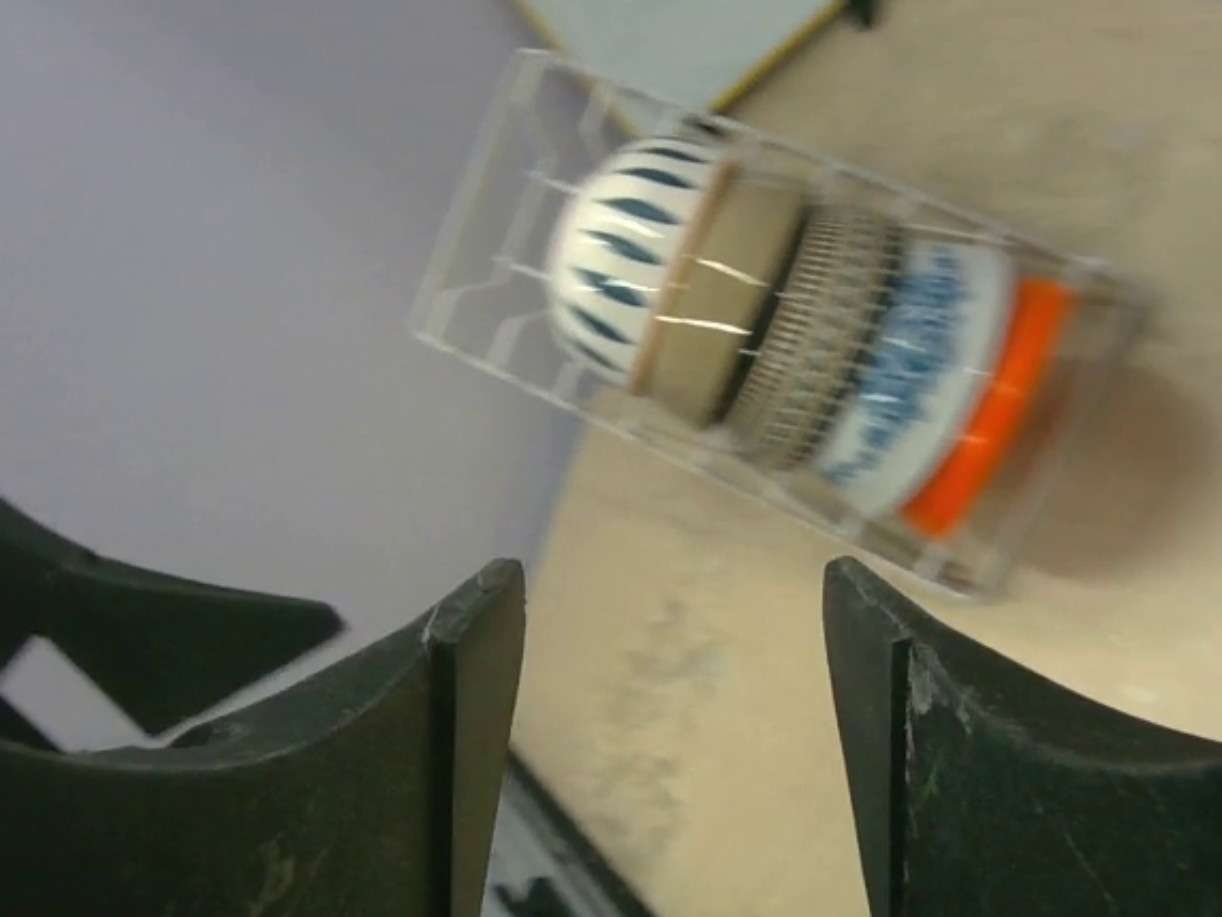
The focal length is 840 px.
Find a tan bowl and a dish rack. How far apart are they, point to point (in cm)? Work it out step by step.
Tan bowl: pixel (729, 274), depth ≈ 30.4 cm
Dish rack: pixel (547, 133), depth ≈ 64.7 cm
Difference in the image plane ≈ 23.1 cm
Depth difference = 64.7 − 30.4 = 34.3 cm
Total distance = √(difference in the image plane² + depth difference²) = √(23.1² + 34.3²) = 41.4 cm
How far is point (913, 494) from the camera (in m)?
0.310
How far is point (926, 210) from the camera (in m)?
0.462
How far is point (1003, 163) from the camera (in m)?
0.430
